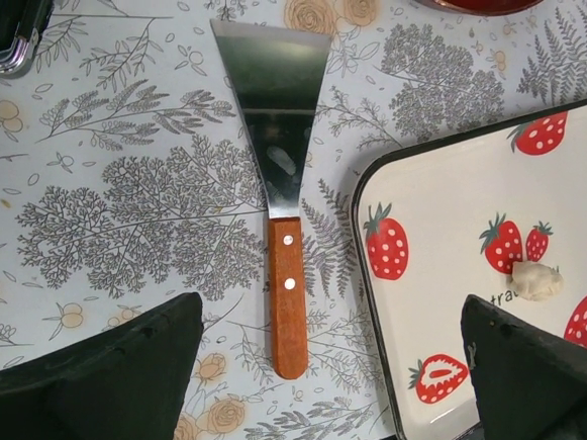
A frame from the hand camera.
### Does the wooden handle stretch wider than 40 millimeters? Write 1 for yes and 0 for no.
0

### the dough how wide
49 millimeters

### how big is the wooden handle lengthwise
113 millimeters

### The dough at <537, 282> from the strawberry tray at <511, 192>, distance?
86 millimeters

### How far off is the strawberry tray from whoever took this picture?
400 millimeters

